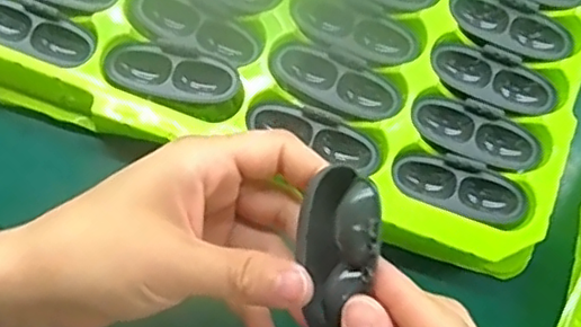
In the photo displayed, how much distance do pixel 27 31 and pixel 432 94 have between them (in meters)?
0.21

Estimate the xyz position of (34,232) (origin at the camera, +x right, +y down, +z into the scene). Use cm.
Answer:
(-9.6, 2.6, 25.7)

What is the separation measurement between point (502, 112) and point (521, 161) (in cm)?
2.7

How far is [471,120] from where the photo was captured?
34.3cm

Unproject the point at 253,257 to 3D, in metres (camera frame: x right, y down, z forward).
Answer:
(-0.013, 0.034, 0.249)

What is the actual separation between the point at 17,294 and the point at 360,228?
126mm

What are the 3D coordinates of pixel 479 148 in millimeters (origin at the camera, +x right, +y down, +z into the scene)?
(96, -8, 342)

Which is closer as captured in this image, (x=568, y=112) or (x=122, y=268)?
(x=122, y=268)

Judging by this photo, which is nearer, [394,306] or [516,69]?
[394,306]

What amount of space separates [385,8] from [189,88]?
0.11 m

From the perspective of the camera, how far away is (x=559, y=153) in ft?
1.08

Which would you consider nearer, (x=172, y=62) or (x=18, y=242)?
(x=18, y=242)

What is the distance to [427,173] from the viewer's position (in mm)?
339

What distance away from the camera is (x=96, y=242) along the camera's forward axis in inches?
9.73

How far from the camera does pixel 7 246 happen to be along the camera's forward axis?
256 mm

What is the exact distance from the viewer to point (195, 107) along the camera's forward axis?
1.080ft

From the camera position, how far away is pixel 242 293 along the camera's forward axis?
246 mm

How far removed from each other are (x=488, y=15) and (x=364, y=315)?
0.19 meters

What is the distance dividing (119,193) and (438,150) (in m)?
0.16

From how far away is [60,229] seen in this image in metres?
0.25

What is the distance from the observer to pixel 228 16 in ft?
1.14
